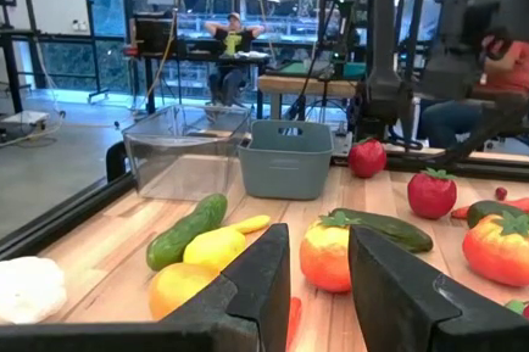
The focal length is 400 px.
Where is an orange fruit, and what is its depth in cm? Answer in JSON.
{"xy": [183, 279], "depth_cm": 31.5}
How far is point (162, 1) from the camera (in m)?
4.371
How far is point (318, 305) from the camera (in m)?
0.368
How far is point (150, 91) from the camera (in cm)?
432.0
